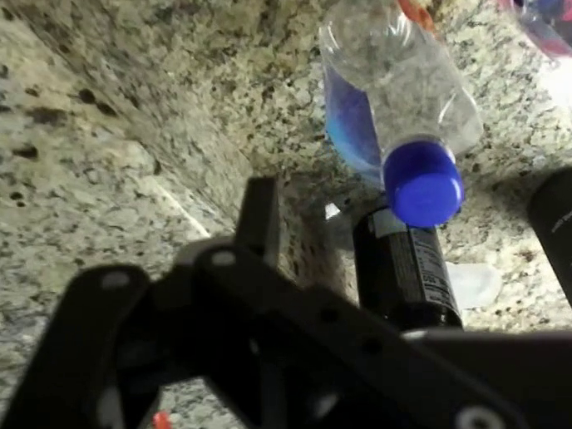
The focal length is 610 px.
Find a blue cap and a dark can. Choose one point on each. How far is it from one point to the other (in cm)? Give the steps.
Blue cap: at (423, 182), depth ≈ 23.4 cm
Dark can: at (401, 269), depth ≈ 40.5 cm
Difference across the image ≈ 7.0 cm
Depth difference = 40.5 − 23.4 = 17.1 cm
Total distance = √(difference across the image² + depth difference²) = √(7.0² + 17.1²) = 18.5 cm
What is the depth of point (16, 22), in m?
0.272
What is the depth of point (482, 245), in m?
0.498
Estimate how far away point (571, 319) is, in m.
0.553
